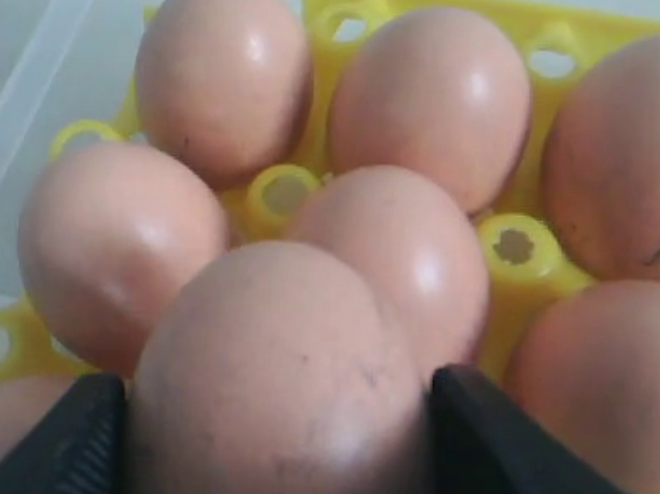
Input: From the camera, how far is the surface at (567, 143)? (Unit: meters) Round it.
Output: 0.16
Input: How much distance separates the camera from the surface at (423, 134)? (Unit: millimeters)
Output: 155
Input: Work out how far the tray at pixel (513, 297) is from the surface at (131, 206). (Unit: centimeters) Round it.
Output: 7
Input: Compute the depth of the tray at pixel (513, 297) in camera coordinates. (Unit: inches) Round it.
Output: 6
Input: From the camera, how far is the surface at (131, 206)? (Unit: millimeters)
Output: 152
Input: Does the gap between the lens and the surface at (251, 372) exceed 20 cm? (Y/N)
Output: N.
